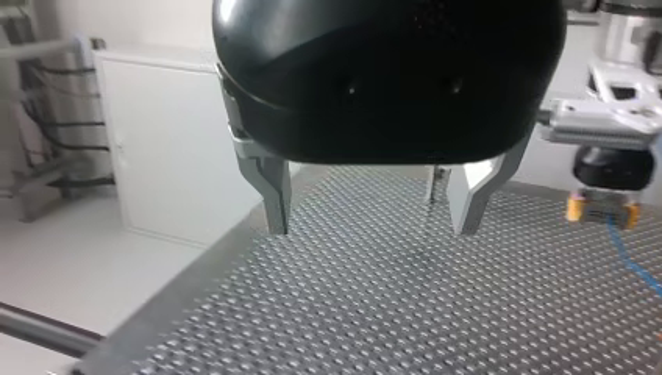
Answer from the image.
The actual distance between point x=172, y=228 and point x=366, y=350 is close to 60.9 inches.
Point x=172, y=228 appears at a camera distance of 73.5 inches.
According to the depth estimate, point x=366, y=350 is 18.7 inches from the camera.
